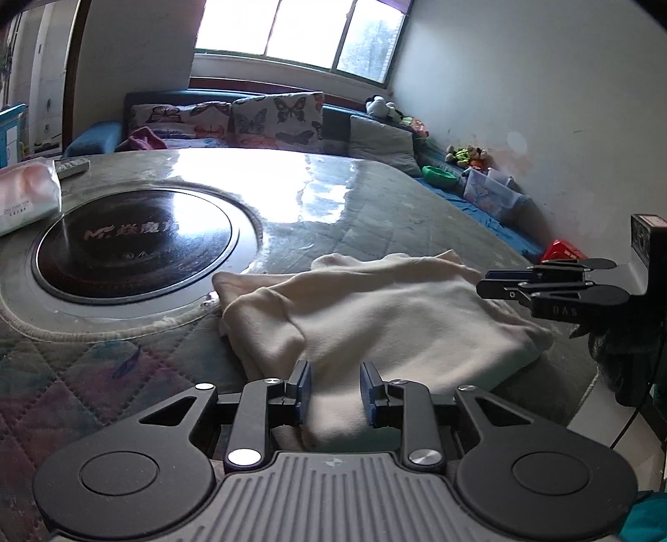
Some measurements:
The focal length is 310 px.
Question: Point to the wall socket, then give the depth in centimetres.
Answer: No wall socket in view, so I can't say.

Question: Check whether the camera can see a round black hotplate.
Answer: yes

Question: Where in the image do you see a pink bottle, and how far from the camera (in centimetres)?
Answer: This image doesn't seem to have a pink bottle in it.

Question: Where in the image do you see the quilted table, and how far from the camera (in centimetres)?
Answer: 375,200, 50.2 cm

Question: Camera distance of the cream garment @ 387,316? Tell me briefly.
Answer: That's 22.0 cm.

